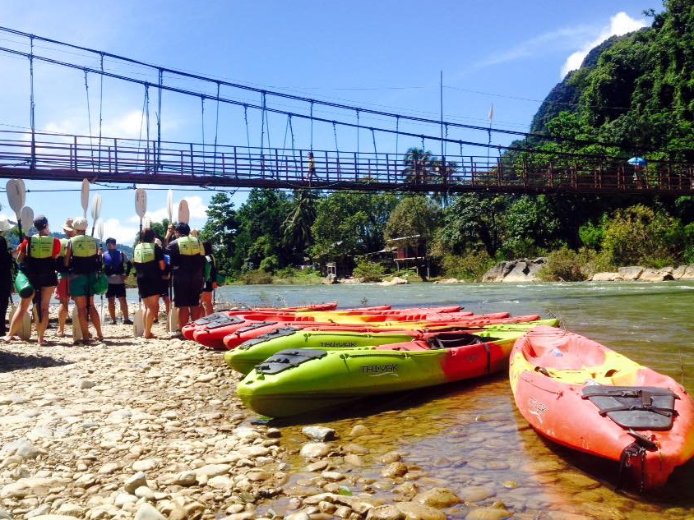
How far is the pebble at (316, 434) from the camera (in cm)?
356.4
